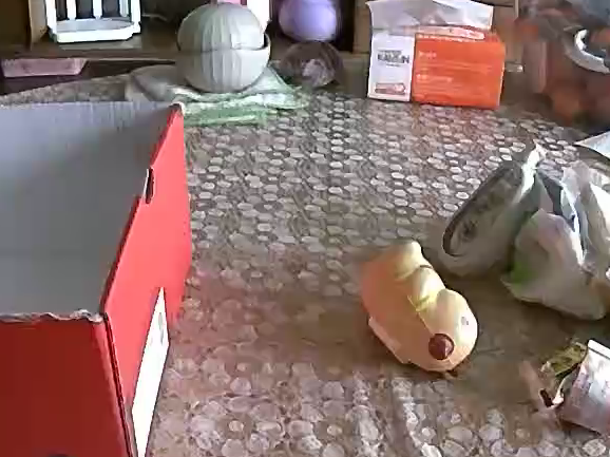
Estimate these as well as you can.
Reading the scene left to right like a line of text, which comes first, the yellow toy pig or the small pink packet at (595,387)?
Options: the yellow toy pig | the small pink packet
the yellow toy pig

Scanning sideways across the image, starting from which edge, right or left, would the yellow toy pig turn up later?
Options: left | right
left

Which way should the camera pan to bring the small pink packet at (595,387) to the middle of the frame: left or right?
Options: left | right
right

